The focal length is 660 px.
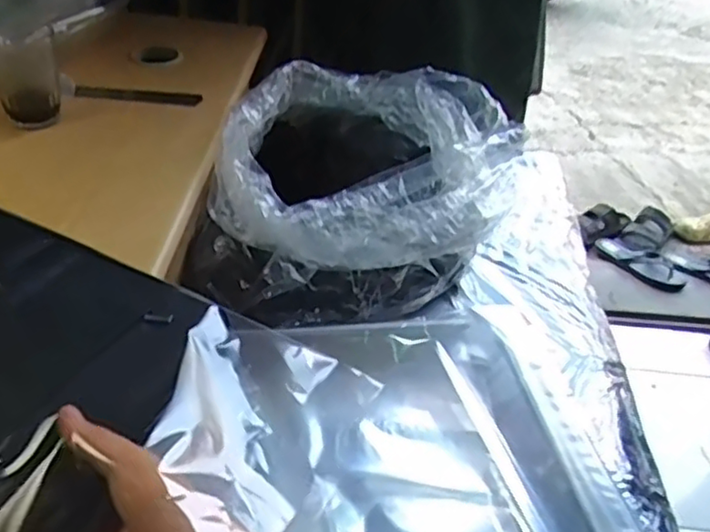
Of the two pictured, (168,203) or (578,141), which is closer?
(168,203)

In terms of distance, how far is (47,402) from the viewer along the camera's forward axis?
0.368 meters

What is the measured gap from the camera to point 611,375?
740mm

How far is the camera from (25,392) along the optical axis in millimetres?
376

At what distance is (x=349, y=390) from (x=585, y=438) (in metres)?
0.223

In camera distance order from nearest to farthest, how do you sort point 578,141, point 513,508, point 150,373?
point 150,373 → point 513,508 → point 578,141

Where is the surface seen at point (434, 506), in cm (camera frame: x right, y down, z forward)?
(6.7, 20.4, 56.4)

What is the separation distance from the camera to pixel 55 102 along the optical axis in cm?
68.5

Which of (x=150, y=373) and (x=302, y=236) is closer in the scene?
(x=150, y=373)

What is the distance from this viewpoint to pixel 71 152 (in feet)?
2.208

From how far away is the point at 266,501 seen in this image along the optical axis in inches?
13.76

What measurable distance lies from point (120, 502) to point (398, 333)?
409 millimetres

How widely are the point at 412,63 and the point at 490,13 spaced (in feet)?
0.485

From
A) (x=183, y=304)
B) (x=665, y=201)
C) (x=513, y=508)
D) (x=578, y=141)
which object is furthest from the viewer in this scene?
(x=578, y=141)

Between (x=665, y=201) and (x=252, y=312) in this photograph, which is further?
(x=665, y=201)

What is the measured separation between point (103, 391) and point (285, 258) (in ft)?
1.045

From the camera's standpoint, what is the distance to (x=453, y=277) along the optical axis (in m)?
0.792

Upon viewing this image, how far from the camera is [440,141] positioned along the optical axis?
85.2 cm

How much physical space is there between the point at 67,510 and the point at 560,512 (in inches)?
15.89

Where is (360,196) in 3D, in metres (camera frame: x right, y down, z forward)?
(0.005, -0.070, 0.665)

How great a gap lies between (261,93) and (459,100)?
0.249m

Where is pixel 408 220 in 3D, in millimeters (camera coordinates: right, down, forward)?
(55, -46, 681)

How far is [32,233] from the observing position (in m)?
0.504
